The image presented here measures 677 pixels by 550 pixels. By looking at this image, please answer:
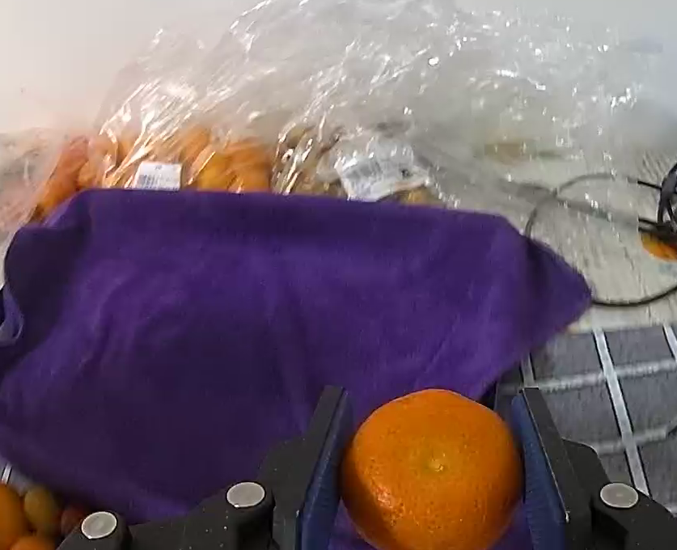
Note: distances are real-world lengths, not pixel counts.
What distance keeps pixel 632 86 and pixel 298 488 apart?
1.172 ft

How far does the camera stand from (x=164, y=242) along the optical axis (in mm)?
350

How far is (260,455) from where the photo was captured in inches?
8.85

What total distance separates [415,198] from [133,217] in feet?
0.689

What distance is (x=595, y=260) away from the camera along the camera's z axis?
288 mm

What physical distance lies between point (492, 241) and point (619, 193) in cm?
13.3

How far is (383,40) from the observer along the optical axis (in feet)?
1.154

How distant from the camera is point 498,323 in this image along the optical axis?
0.738ft

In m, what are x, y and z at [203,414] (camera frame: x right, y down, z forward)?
(-0.072, 0.071, 0.246)

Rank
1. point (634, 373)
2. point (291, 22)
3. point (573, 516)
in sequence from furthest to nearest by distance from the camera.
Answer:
point (291, 22) → point (634, 373) → point (573, 516)

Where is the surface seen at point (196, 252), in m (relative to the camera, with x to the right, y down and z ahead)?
(-0.100, -0.015, 0.340)

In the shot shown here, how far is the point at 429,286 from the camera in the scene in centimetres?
28.4

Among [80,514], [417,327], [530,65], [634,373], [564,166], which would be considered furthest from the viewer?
[564,166]

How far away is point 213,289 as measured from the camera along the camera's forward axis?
311mm

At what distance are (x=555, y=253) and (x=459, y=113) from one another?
0.434 ft

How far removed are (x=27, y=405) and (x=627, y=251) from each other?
1.314 feet

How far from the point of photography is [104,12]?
15.57 inches

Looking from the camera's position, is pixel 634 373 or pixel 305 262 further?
pixel 305 262

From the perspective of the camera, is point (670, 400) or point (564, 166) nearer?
point (670, 400)

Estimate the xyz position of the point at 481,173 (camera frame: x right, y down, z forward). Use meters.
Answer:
(0.097, -0.071, 0.329)

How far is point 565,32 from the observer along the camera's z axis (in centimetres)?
27.4

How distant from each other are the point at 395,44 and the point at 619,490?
0.350 meters

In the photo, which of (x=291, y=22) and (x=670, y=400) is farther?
(x=291, y=22)
